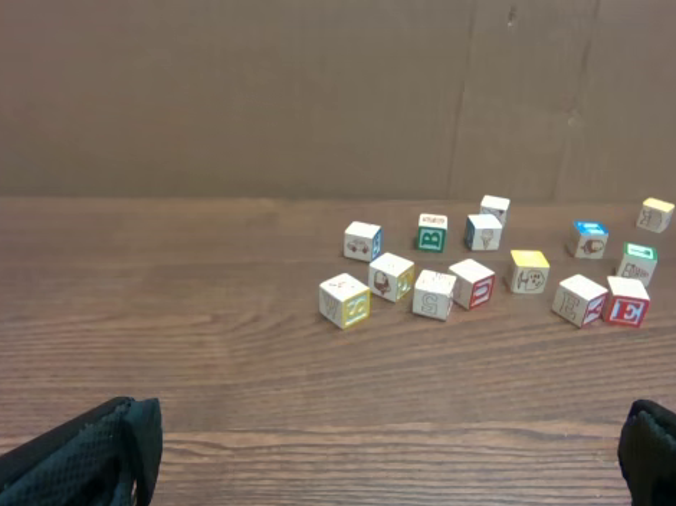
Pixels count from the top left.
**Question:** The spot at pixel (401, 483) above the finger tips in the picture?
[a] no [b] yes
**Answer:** a

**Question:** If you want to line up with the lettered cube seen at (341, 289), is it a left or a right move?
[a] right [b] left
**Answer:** b

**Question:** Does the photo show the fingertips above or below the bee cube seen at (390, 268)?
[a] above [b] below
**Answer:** b

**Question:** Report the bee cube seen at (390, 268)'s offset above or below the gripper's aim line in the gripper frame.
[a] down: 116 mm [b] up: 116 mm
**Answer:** a

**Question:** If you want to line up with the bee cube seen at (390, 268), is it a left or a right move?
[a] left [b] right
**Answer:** b

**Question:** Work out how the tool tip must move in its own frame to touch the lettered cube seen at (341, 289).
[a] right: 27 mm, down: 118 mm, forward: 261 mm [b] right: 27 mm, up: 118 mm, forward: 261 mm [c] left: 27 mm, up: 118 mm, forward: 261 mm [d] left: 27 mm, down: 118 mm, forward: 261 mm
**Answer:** d

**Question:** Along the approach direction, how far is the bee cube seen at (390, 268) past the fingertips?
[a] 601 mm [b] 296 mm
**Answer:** b

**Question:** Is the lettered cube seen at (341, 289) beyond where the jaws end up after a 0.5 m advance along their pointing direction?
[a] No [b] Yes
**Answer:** a

